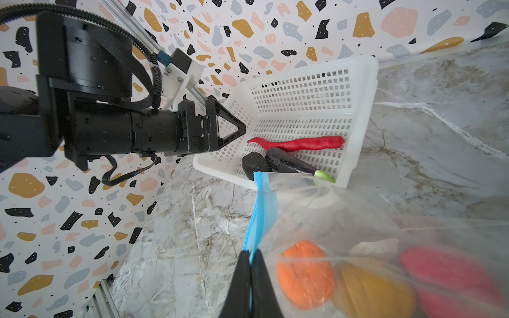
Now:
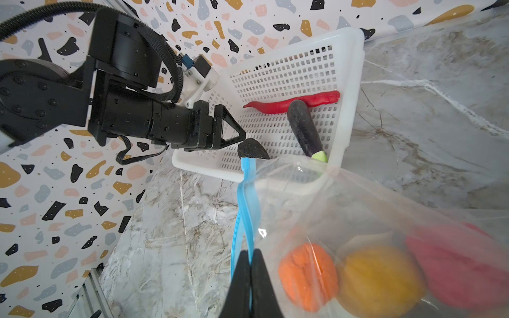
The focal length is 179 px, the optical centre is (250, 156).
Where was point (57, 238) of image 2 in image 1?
[73, 248]
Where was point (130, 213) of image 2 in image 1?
[141, 224]
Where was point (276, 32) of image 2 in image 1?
[283, 57]
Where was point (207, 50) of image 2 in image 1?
[218, 71]
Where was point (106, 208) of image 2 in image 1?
[119, 219]
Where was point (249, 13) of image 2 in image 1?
[259, 40]
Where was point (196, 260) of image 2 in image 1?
[209, 270]
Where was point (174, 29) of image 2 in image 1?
[189, 53]
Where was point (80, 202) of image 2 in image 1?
[96, 213]
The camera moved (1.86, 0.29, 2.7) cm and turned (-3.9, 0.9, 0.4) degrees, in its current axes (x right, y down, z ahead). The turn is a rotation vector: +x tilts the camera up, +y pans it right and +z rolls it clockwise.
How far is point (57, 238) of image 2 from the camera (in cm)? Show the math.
Same point in image 1: (73, 248)
Lens distortion: small, but non-square pixels can throw off triangulation
Depth ≈ 51.7 cm
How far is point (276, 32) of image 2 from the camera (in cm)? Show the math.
Same point in image 1: (283, 57)
Lens distortion: small, but non-square pixels can throw off triangulation
Depth ≈ 47.4 cm
